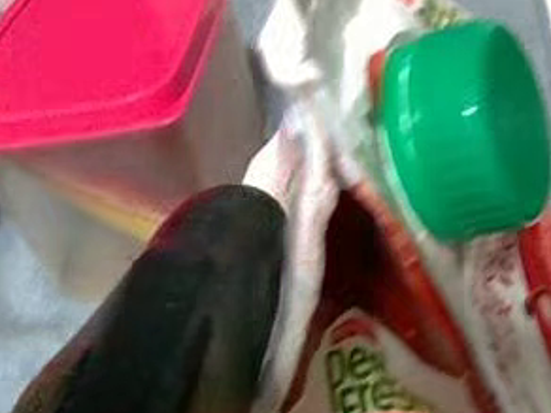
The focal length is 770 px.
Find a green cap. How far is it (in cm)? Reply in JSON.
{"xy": [463, 114], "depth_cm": 10.0}
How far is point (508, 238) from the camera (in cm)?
10.9
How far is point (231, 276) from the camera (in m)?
0.08
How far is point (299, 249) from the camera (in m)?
0.10
